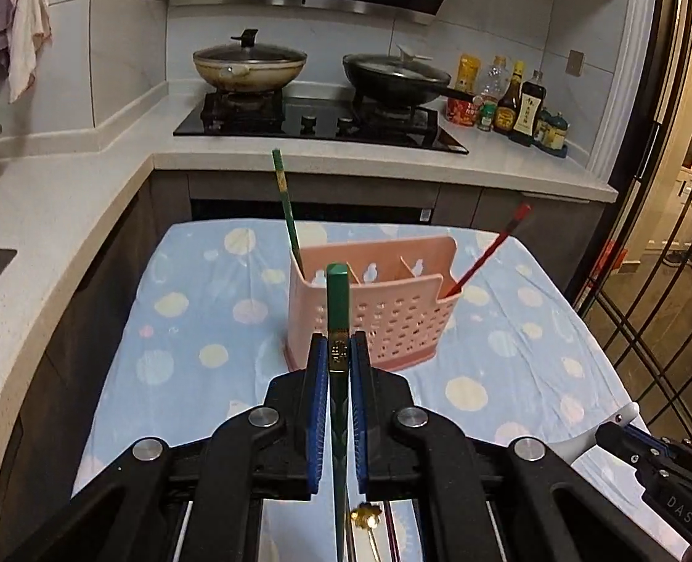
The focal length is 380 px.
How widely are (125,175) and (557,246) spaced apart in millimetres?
1206

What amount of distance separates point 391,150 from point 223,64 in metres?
0.47

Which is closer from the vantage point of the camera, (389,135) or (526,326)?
(526,326)

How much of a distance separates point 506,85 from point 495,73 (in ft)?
0.22

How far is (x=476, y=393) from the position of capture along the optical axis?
43.0 cm

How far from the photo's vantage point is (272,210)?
863 millimetres

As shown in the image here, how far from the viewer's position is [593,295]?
1151 millimetres

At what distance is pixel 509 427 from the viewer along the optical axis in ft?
1.29

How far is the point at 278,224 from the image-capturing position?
617 millimetres

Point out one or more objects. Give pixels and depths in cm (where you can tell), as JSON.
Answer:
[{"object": "green chopstick", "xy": [337, 313]}, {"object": "gold spoon", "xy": [379, 560], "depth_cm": 26.8}, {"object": "red chopstick", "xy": [492, 249], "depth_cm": 39.1}, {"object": "tablecloth", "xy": [190, 338], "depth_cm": 43.1}, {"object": "pink basket", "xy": [368, 313], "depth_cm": 36.2}]

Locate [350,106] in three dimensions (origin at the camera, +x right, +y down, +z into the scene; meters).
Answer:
(0.018, -0.575, 1.159)

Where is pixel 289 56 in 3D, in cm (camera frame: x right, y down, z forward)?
(-14.9, -59.7, 87.9)

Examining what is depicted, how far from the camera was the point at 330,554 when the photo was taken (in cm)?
26.9

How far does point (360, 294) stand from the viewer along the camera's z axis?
1.113 feet

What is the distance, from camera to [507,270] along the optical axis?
2.122 feet

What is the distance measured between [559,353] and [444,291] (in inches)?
9.31

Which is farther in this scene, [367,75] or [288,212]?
[367,75]

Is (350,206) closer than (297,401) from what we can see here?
No
